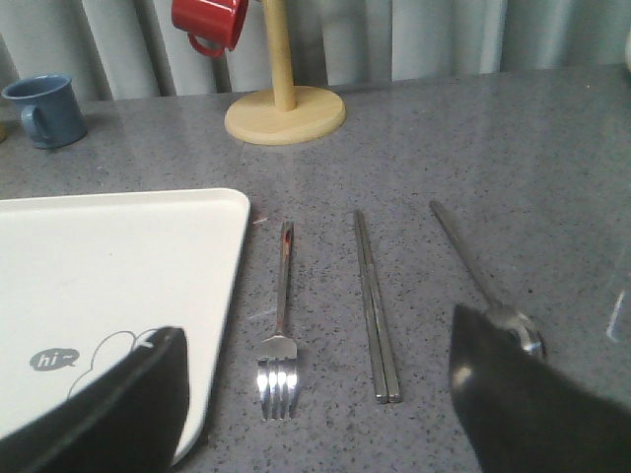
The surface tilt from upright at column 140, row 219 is 89 deg.
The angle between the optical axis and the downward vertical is 52 deg.
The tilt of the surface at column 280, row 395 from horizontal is 7 deg.
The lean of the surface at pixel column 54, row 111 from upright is 3 deg.
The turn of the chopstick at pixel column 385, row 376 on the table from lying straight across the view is 89 deg.
